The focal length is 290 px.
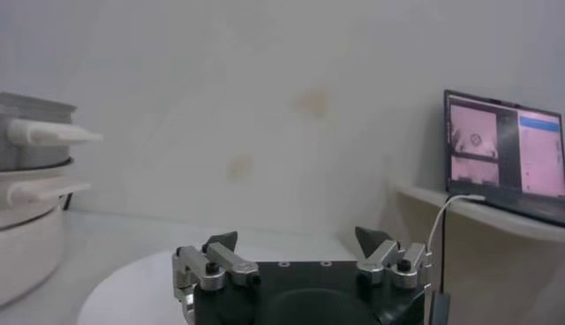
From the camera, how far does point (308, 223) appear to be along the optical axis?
2.367ft

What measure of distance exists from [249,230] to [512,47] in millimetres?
845

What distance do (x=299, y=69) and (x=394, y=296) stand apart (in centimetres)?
61.4

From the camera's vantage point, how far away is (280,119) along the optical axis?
26.96 inches

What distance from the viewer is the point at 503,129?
73.1cm

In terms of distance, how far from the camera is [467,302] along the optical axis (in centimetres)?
77.5

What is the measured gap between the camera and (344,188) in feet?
2.390

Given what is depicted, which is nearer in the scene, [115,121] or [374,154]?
[115,121]

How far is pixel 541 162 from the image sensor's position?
0.734 metres

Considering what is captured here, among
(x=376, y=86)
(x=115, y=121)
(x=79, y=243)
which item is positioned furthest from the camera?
(x=376, y=86)

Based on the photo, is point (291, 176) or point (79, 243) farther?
point (291, 176)

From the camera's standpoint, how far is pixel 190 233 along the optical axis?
0.604 metres

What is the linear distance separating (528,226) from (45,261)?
2.089 ft

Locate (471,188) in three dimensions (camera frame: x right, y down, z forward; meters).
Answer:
(0.434, 0.048, 0.669)

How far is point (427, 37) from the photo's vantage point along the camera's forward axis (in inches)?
28.62

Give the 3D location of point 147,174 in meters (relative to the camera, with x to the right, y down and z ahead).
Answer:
(-0.305, 0.015, 0.646)

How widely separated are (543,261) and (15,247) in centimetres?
114.1

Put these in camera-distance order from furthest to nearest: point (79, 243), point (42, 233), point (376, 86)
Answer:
point (376, 86)
point (79, 243)
point (42, 233)

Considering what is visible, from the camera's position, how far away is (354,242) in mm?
721

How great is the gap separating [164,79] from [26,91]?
11.06 inches

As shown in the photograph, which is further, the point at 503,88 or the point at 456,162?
the point at 503,88

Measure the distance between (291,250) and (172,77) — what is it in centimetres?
45.9

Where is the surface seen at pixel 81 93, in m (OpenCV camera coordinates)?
(-0.440, -0.162, 0.624)
